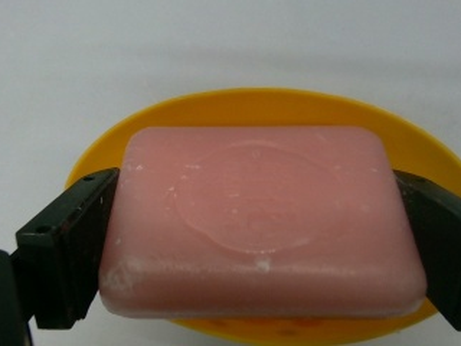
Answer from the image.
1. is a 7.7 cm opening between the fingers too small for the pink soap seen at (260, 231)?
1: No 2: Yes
1
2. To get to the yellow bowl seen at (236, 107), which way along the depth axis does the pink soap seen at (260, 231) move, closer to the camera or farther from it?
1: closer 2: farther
2
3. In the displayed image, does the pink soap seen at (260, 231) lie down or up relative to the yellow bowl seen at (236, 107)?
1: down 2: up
1
